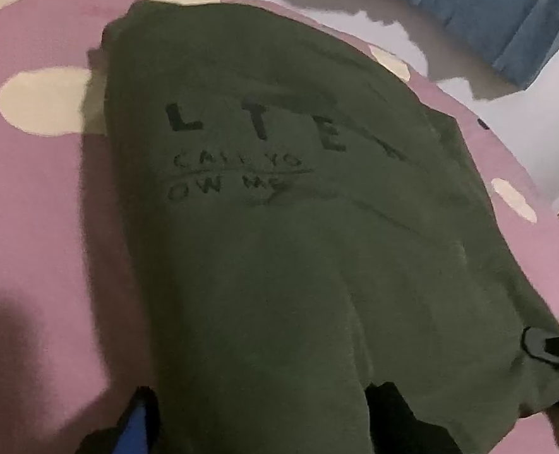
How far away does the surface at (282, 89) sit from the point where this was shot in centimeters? 18
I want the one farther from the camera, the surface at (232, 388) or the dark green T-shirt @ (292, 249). dark green T-shirt @ (292, 249)
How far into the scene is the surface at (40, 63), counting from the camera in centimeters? 22
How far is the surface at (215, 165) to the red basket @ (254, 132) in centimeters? no red basket in this image
